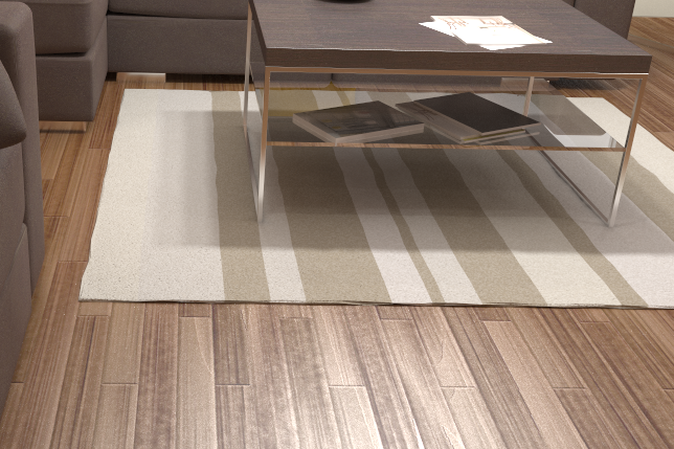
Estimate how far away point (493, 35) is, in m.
2.847
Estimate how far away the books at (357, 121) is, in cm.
292.8
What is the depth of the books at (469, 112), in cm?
300.3
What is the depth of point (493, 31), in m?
2.859
